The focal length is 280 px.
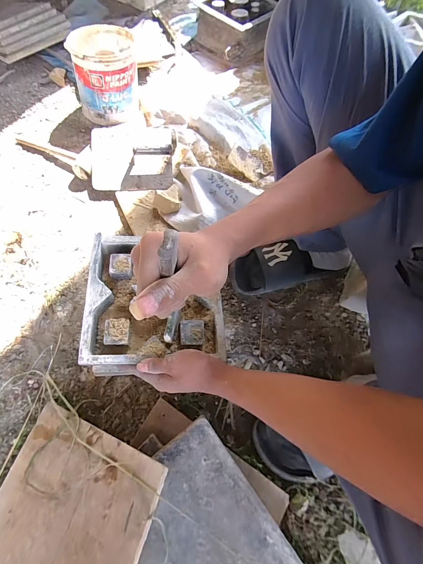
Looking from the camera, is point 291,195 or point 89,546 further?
point 89,546

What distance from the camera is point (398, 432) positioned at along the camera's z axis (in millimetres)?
240

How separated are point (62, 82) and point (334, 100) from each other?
0.870m

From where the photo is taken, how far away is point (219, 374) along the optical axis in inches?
15.51

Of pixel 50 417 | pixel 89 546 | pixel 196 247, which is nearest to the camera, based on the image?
pixel 196 247

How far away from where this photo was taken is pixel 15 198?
0.627 metres

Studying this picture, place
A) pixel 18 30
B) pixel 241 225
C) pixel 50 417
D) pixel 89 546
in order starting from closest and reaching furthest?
pixel 241 225 → pixel 89 546 → pixel 50 417 → pixel 18 30

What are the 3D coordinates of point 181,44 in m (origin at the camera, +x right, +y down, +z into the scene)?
(-0.115, -0.901, 0.959)

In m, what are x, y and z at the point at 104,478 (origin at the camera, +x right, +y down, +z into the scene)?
(-0.155, 0.270, 0.404)

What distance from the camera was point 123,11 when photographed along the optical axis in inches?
37.90

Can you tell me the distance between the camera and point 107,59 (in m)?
0.605

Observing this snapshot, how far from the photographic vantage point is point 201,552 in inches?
16.40

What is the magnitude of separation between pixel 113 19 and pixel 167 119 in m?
0.588

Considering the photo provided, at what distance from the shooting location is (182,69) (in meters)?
0.920

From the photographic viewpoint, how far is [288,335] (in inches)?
24.83

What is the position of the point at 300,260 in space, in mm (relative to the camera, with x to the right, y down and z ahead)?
(180, -53, 631)

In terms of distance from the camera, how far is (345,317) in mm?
656

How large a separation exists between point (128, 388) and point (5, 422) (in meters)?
0.222

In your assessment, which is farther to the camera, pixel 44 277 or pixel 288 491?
pixel 44 277

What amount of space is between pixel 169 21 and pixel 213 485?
4.726ft

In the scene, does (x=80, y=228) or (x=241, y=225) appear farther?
(x=80, y=228)

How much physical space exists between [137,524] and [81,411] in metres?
0.212

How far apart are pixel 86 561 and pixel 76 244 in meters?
0.529
